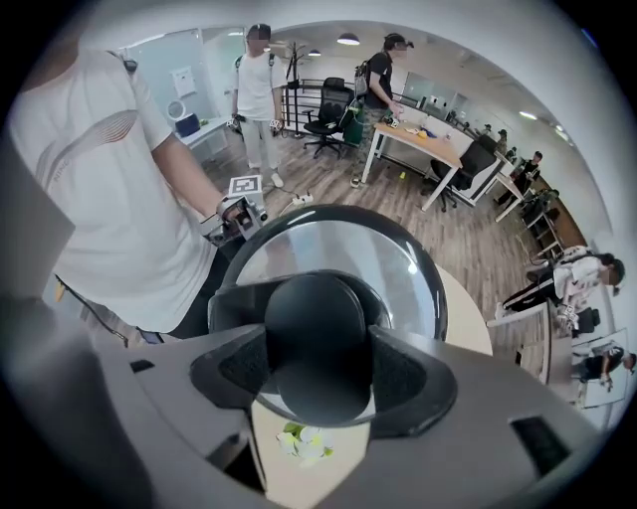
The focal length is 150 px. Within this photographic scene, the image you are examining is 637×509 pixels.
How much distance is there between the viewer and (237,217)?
25.8 cm

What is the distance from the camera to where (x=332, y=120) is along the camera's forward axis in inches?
78.25

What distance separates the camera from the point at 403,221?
167.3 centimetres

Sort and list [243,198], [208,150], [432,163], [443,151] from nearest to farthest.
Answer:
[243,198], [443,151], [432,163], [208,150]

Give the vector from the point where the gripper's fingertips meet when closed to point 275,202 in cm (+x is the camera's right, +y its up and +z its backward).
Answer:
(-52.4, 64.0, -154.2)

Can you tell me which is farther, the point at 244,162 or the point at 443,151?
the point at 244,162

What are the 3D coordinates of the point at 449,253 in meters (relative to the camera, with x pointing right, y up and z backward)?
(1.552, -0.002, -1.489)

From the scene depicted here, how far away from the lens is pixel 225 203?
0.789 feet

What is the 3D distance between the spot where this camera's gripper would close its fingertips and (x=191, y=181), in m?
0.39

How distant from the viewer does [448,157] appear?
3.791 feet

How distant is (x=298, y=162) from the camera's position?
6.843 ft

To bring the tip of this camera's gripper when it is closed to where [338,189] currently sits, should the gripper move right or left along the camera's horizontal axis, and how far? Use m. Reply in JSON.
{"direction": "right", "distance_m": 0.236}

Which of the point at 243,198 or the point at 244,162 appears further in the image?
the point at 244,162

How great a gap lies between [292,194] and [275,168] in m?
0.44

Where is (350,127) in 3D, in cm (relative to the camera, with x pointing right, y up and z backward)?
(52.3, 220.0, -215.6)

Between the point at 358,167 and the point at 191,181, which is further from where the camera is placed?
the point at 358,167

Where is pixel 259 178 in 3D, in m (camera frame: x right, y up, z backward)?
(-0.133, 0.160, -0.290)

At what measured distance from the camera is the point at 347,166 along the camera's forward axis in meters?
2.11

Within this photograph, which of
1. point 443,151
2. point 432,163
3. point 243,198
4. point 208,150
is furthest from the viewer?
point 208,150

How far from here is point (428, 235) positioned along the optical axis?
1.59 metres

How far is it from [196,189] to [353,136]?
2952 mm

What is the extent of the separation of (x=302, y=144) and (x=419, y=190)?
220.1cm

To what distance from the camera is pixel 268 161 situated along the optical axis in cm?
161.0

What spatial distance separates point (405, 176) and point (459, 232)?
1241 mm

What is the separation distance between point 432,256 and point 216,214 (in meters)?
1.87

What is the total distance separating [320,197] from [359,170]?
25.94 inches
